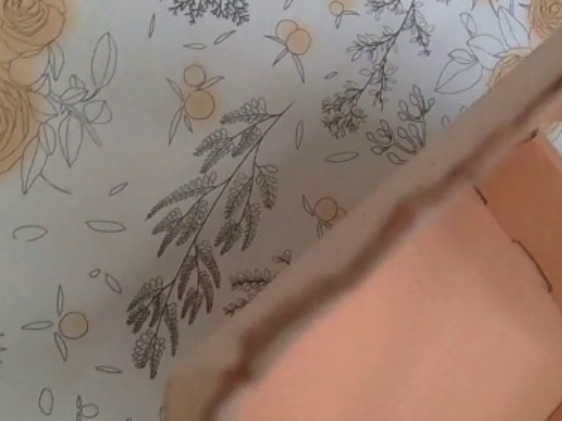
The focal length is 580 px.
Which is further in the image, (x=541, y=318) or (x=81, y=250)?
(x=541, y=318)

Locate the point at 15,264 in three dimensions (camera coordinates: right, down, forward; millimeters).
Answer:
(-87, 18, 185)

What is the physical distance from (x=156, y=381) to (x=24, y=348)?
0.145 ft

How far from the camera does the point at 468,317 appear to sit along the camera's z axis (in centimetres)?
22.2

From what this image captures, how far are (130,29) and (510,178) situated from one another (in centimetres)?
14.7

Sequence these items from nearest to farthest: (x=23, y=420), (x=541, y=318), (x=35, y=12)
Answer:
(x=23, y=420) → (x=35, y=12) → (x=541, y=318)

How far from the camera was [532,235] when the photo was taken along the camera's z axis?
223mm

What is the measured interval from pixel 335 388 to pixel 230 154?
0.303 ft

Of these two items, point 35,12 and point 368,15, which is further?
point 368,15

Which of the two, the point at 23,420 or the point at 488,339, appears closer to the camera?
the point at 23,420

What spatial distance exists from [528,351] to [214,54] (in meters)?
0.17

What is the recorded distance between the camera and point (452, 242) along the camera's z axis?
227 millimetres

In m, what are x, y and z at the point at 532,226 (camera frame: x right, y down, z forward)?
(0.093, 0.006, 0.221)

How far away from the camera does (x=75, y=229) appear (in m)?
0.19

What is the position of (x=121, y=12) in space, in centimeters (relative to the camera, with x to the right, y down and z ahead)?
(-5.7, -7.1, 21.3)

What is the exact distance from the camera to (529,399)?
22.2 centimetres

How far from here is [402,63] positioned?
243 millimetres

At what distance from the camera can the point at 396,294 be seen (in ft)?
0.71

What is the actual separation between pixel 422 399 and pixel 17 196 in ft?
0.52

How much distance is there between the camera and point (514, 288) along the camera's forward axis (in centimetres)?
22.9

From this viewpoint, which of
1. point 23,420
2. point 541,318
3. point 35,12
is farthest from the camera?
point 541,318

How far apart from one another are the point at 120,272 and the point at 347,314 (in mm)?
82

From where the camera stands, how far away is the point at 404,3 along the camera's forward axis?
9.81 inches
